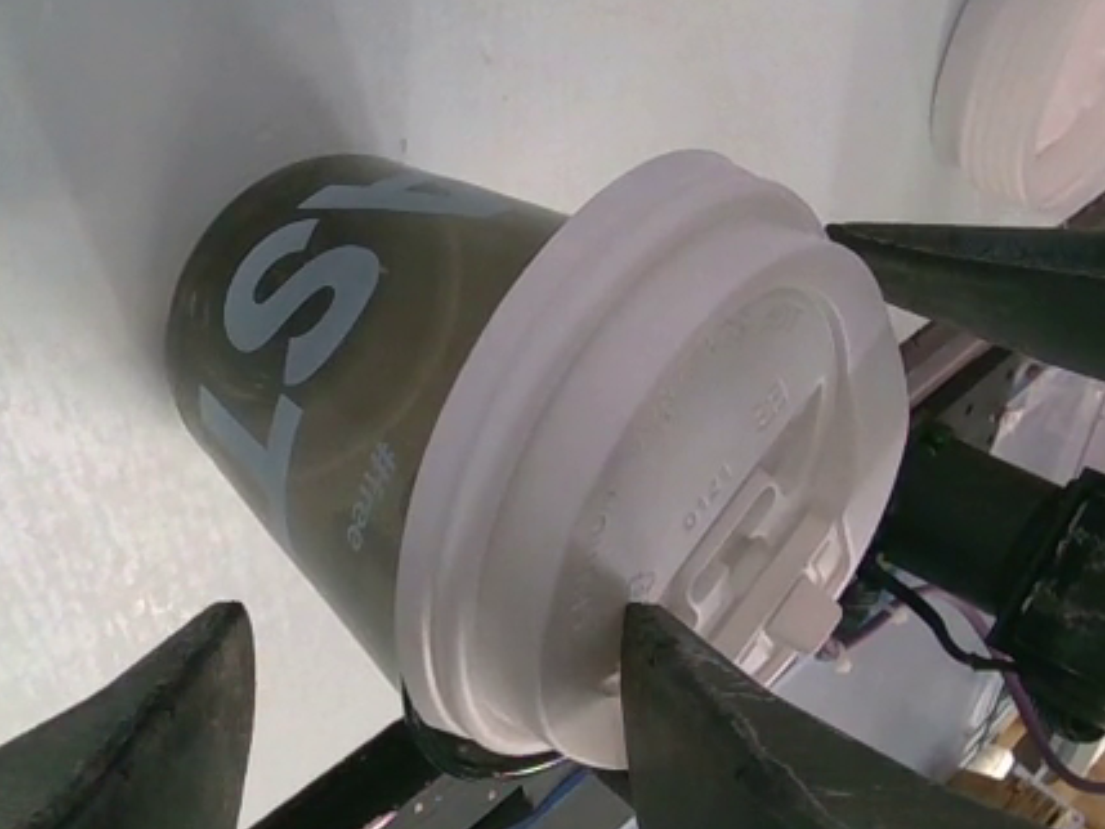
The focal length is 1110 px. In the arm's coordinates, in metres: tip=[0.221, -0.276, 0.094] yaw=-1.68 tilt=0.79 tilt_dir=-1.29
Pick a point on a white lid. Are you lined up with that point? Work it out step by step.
White lid: pixel (663, 449)
Going straight down, the gripper lands at: (434, 622)
Gap right in the image ≈ 0.022 m
Gap up in the image ≈ 0.027 m
Image right, in the arm's axes = (cos(yaw), sin(yaw)) = (cos(-1.68), sin(-1.68)) = (-0.109, -0.994)
Image up, in the arm's axes = (-sin(yaw), cos(yaw)) = (0.994, -0.109)
Move = gap right × image right + gap up × image up = 0.022 × (-0.109, -0.994) + 0.027 × (0.994, -0.109) = (0.024, -0.025) m
Goal = tip + move = (0.221, -0.276) + (0.024, -0.025) = (0.245, -0.301) m
Distance to move = √(0.024² + (-0.025)²) = 0.035 m
Lined up (within 0.02 m)? 0.035 ≥ 0.02, so no
